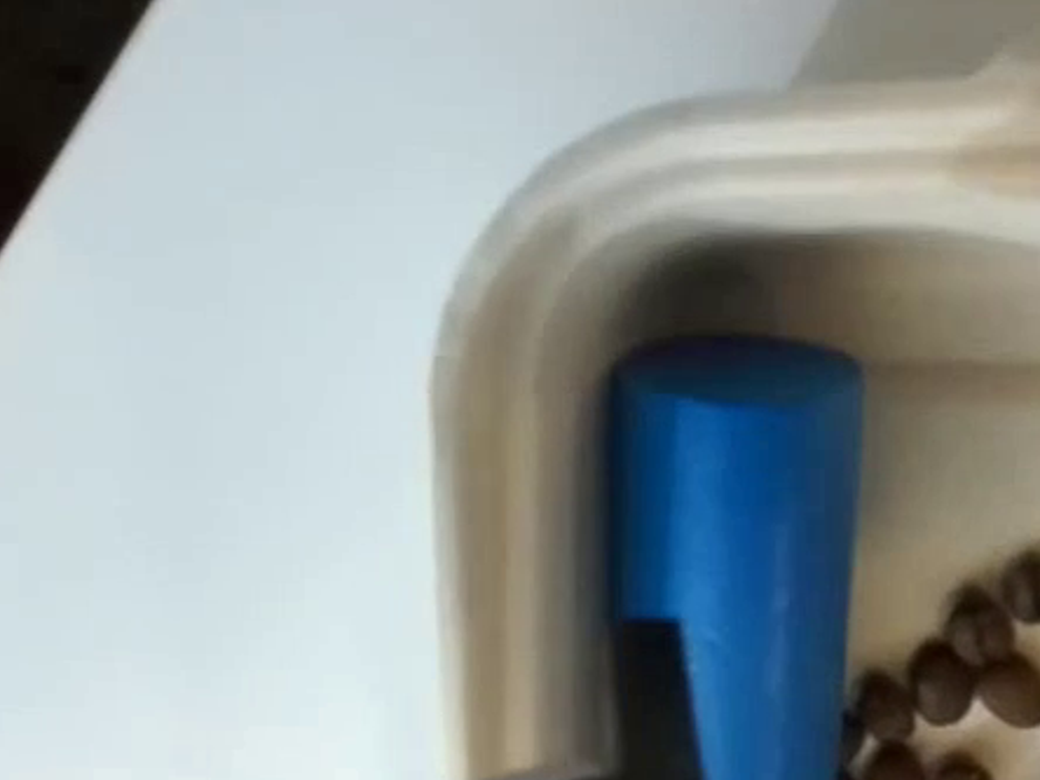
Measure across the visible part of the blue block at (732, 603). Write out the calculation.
Physical size ≈ 2.8 cm
Opposite edges: (610, 603), (849, 603)
Size in pixels = 849 - 610 = 239 px
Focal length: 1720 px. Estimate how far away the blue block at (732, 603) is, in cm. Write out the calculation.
Distance from the camera = focal length · physical size / size in pixels = 1720 · 2.8 / 239 = 20.2 cm
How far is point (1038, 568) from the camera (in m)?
0.224
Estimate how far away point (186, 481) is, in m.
0.228
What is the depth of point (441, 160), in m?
0.212
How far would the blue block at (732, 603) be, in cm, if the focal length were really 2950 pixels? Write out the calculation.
Distance from the camera = focal length · physical size / size in pixels = 2950 · 2.8 / 239 = 34.6 cm
